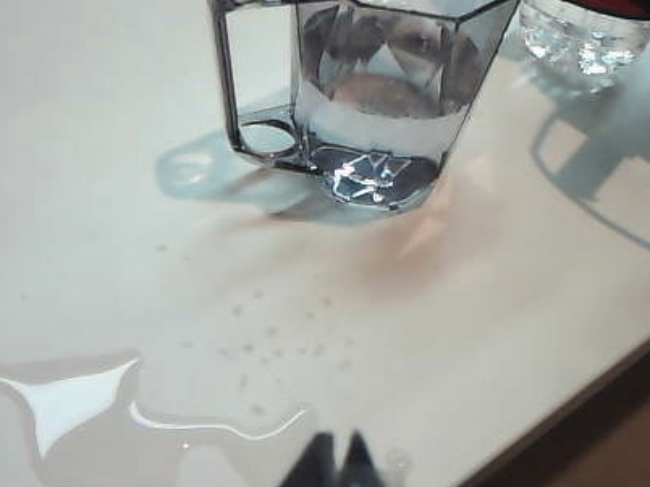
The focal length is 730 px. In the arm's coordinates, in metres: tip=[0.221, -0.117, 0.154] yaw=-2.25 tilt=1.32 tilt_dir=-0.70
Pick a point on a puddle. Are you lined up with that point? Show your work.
Puddle: at (97, 424)
Going straight down, the gripper lands: below the image
Error right in the image ~ -0.073 m
Error up in the image ~ 0.068 m
Image right, in the arm's axes = (cos(yaw), sin(yaw)) = (cos(-2.25), sin(-2.25)) = (-0.628, -0.778)
Image up, in the arm's axes = (-sin(yaw), cos(yaw)) = (0.778, -0.628)
Move = error right * image right + error up * image up = -0.073 * (-0.628, -0.778) + 0.068 * (0.778, -0.628) = (0.099, 0.014) m
Goal = tip + move = (0.221, -0.117) + (0.099, 0.014) = (0.320, -0.103) m
Length of the move = sqrt(0.099**2 + 0.014**2) = 0.100 m
Lined up (within 0.02 m)? 0.100 >= 0.02, so no
